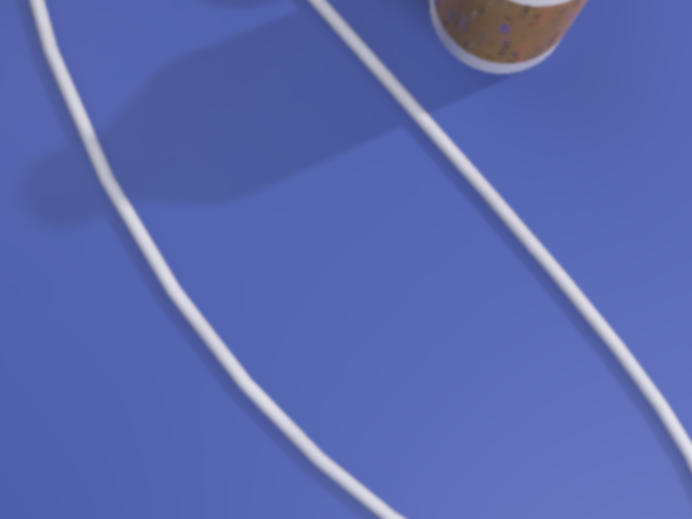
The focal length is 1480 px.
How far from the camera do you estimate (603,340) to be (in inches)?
24.84

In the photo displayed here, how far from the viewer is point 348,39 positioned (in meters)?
0.643

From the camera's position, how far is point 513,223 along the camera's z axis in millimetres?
634

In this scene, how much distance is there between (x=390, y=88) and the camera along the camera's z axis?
64.1 cm

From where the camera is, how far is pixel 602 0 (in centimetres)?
65.7

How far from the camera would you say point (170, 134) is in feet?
2.096

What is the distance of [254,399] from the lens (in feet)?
2.031

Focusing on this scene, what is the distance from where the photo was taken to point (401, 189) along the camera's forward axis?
64.0cm

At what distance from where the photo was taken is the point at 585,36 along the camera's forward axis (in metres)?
0.654
